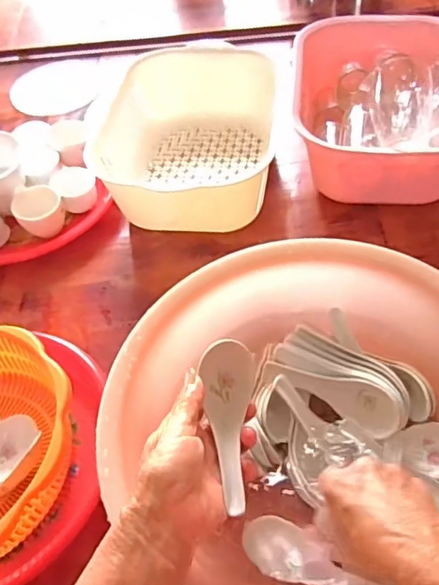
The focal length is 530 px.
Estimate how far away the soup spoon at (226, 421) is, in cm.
40.4
